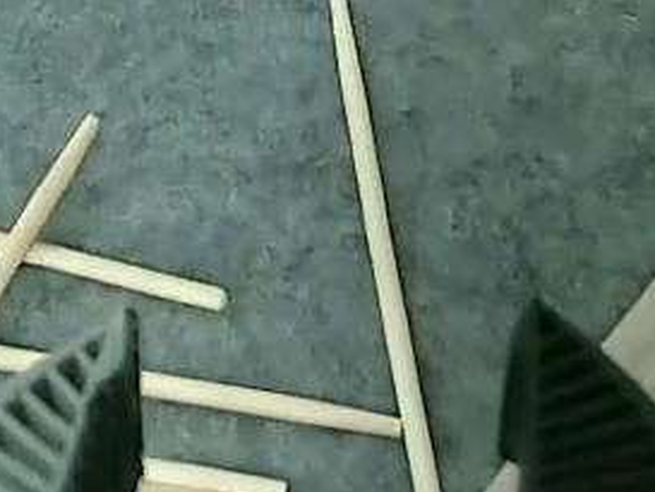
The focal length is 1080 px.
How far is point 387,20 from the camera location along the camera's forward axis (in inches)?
11.23

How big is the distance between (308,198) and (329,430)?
2.23 inches

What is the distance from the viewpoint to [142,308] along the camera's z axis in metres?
0.261

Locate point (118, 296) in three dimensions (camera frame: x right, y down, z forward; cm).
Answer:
(-5.1, 1.2, 26.1)

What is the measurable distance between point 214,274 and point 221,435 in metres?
0.038

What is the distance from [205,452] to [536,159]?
0.111 metres

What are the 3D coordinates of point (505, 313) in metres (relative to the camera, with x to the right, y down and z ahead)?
(0.043, 0.016, 0.272)

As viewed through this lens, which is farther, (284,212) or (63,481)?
(284,212)

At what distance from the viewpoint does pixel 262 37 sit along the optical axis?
0.280 meters

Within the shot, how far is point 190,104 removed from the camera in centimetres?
27.4

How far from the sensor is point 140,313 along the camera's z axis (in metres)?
0.261

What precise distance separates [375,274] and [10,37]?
112mm

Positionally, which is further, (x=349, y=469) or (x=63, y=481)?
(x=349, y=469)

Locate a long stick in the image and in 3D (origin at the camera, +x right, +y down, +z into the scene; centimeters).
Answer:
(368, 174), at (1.0, -1.8, 27.5)

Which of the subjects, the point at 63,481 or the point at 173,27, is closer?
the point at 63,481

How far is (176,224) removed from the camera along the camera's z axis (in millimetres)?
267

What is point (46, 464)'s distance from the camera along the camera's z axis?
0.324 feet

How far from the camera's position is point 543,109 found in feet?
0.934
